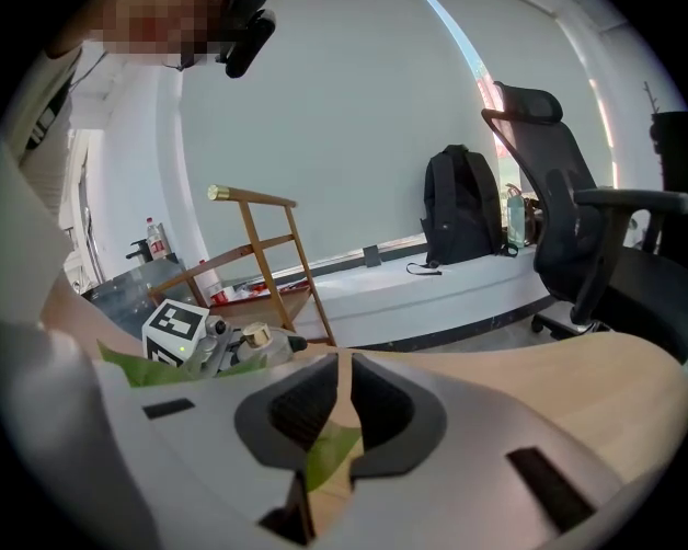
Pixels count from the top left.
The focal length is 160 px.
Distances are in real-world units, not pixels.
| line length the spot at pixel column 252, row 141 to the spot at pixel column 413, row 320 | 118.4 centimeters. |
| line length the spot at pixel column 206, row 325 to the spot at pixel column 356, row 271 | 75.4 centimeters. |
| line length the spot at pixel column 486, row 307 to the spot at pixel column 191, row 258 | 158.6 centimeters. |
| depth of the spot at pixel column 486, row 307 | 63.2 centimeters. |
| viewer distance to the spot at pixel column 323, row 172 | 70.2 centimeters. |
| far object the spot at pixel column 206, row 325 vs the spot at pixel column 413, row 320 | The spot at pixel column 413, row 320. |
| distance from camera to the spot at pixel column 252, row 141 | 65.5 centimeters. |
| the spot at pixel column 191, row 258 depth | 75.9 centimeters. |
